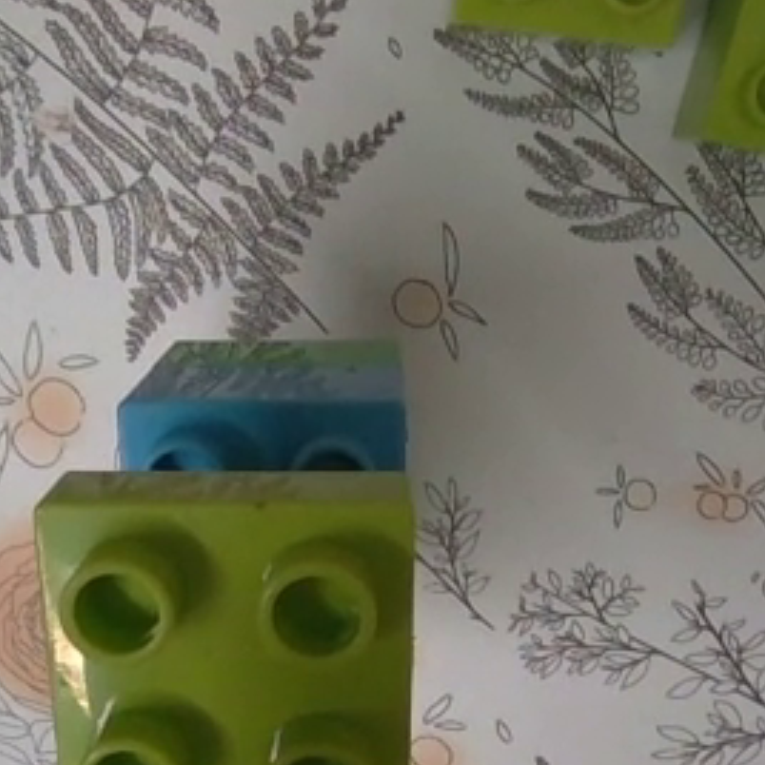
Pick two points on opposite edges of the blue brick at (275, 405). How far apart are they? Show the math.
Physical size ≈ 3.1 cm
Edges: (121, 405), (403, 405)
Apparent size = 403 - 121 = 282 px
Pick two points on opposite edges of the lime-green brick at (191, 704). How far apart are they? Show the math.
Physical size ≈ 3.1 cm
Edges: (56, 715), (409, 688)
Apparent size = √((409 - 56)² + (715 - 688)²) = 354 px
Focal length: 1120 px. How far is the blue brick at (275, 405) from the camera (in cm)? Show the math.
Distance from the camera = focal length · physical size / apparent size = 1120 · 3.1 / 282 = 12.3 cm
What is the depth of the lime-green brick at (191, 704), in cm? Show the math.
Distance from the camera = focal length · physical size / apparent size = 1120 · 3.1 / 354 = 9.8 cm
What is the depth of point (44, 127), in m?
0.186
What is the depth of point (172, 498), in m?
0.094
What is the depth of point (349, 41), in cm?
17.8
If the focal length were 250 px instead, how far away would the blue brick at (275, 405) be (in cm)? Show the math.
Distance from the camera = focal length · physical size / apparent size = 250 · 3.1 / 282 = 2.7 cm
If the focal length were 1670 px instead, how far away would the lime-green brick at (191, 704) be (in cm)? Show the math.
Distance from the camera = focal length · physical size / apparent size = 1670 · 3.1 / 354 = 14.6 cm
